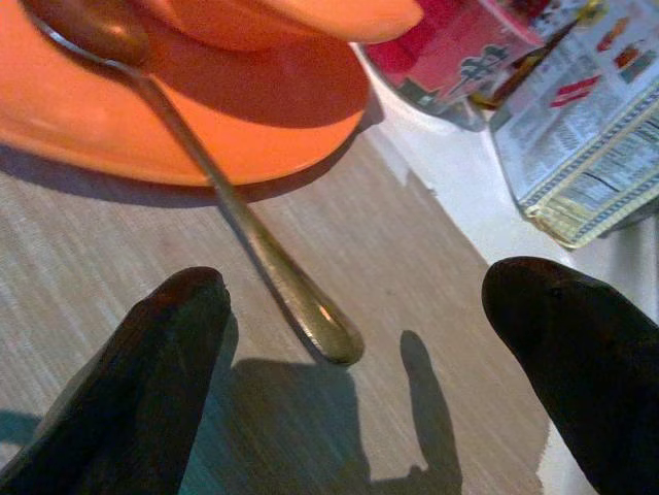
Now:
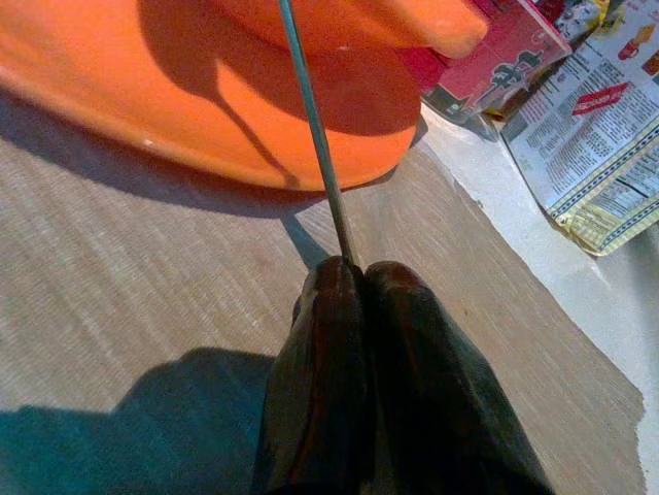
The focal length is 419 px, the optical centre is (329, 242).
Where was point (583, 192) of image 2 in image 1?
[551, 184]
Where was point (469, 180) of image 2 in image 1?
[427, 172]
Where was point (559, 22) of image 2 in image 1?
[546, 11]
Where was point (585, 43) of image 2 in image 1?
[570, 34]
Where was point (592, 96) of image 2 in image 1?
[569, 88]
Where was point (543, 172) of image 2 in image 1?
[519, 164]
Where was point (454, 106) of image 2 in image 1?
[426, 98]
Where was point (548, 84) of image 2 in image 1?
[533, 74]
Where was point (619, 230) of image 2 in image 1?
[591, 223]
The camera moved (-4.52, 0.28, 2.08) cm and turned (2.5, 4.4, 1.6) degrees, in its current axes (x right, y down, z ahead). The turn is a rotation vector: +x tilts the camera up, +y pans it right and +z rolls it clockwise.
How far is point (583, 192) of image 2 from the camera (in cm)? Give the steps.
Match in image 1: (551, 184)
Lens distortion: small
Corrected for the turn = (551, 184) rotated by (-2.5, -4.4, -1.6) degrees = (509, 199)
Disparity in x = 509 - 583 = -74 px
Pixels from centre = 509 - 329 = 180 px
Depth = (focal length * move right - pixels from centre * move ahead) / disparity = (419 * (-4.52) - 180 * 2.08) / (-74) = (-1893.88 - 374.4) / (-74) = -2268.28 / (-74) = 30.7 cm
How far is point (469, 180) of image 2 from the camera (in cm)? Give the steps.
Match in image 1: (427, 172)
Lens distortion: small
Corrected for the turn = (427, 172) rotated by (-2.5, -4.4, -1.6) degrees = (391, 189)
Disparity in x = 391 - 469 = -78 px
Pixels from centre = 391 - 329 = 62 px
Depth = (focal length * move right - pixels from centre * move ahead) / disparity = (419 * (-4.52) - 62 * 2.08) / (-78) = (-1893.88 - 128.96) / (-78) = -2022.84 / (-78) = 25.9 cm
